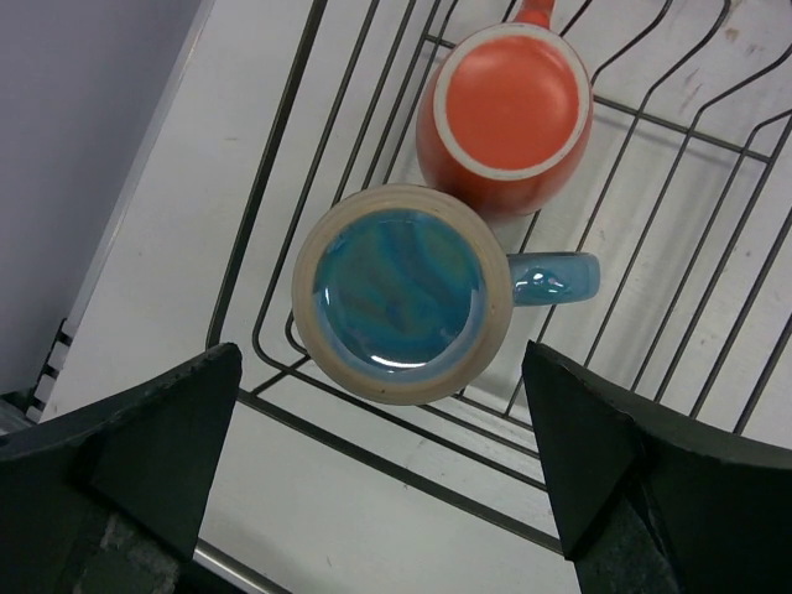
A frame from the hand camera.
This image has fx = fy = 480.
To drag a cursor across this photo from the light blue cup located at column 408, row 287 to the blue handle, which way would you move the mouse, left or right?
right
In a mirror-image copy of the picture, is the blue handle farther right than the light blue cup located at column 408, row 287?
no
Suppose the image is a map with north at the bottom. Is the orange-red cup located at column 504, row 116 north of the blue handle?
no
